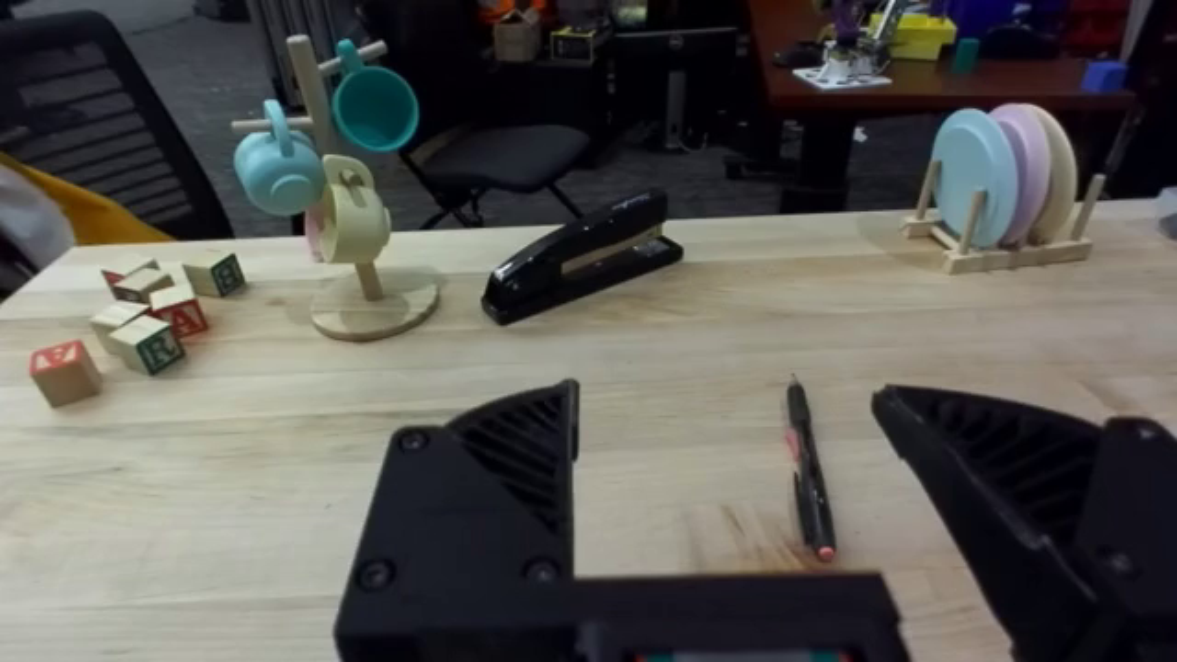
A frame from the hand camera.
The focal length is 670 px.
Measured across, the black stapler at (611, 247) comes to 2.3 inches.
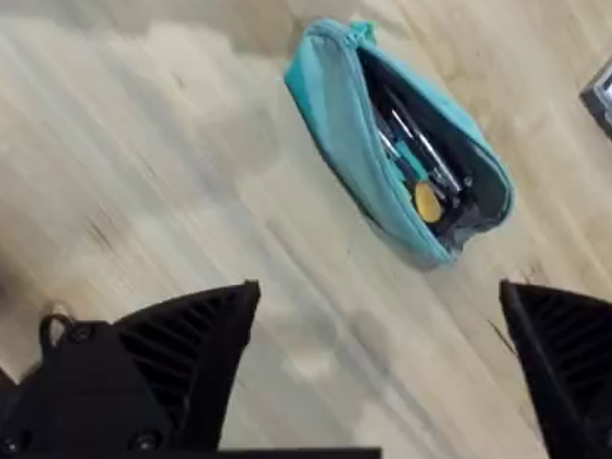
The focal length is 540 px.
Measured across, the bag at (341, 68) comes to 4.5 inches.
